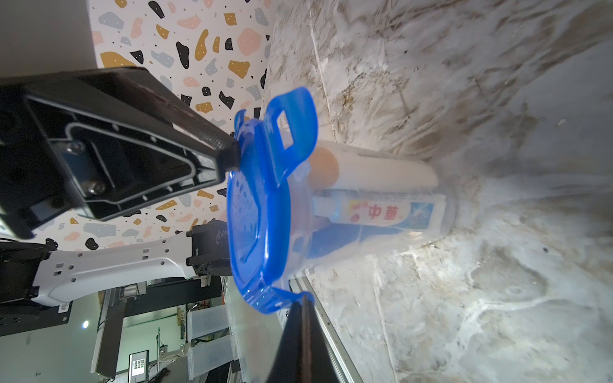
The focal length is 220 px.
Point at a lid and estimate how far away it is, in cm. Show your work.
Position in the image: (258, 189)
Opposite edges: (267, 313), (274, 98)
Size in pixels = √((274 - 267)² + (313 - 98)²) = 215 px
Real size ≈ 8.7 cm
Distance from the camera = focal length · real size / size in pixels = 220 · 8.7 / 215 = 8.9 cm
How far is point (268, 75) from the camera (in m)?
0.50
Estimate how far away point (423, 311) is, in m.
0.17
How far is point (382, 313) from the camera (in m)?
0.21
